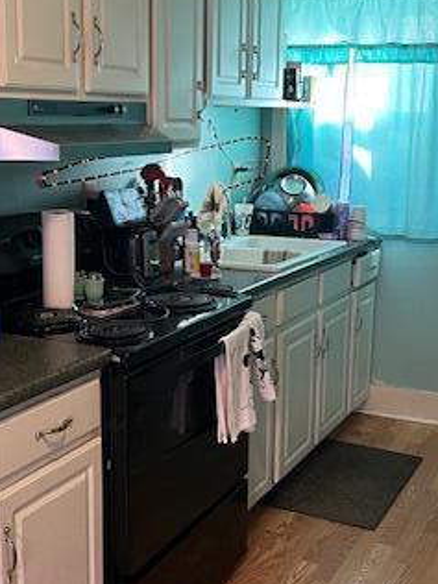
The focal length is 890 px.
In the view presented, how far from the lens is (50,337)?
2.36 m

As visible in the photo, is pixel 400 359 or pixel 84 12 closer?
pixel 84 12

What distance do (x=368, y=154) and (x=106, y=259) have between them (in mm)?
1873

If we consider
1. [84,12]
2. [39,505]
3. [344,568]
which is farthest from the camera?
[344,568]

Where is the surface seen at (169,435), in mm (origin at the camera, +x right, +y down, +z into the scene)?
(-136, 391, 2415)

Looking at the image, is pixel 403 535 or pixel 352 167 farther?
pixel 352 167

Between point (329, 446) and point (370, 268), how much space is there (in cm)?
87

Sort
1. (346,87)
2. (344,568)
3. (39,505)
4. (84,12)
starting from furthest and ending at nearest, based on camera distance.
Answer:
(346,87) > (344,568) > (84,12) > (39,505)

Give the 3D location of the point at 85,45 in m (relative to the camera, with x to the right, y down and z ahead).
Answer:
(-0.38, -0.70, 2.53)

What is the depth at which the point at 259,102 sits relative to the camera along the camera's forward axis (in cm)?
382

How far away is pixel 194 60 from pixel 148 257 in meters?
0.74

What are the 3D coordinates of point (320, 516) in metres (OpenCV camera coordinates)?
(0.39, 0.87, 3.44)

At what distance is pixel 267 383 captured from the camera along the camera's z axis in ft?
9.58

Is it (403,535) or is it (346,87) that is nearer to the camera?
(403,535)

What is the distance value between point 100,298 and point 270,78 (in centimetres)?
161

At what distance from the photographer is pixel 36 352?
219cm

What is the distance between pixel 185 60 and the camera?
3.13m

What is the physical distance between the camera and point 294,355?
347 centimetres

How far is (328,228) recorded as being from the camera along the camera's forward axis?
4236mm

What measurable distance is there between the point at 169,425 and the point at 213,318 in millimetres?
370

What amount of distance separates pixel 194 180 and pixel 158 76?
1107mm

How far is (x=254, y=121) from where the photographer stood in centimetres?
457

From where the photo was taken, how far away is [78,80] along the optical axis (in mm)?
2524
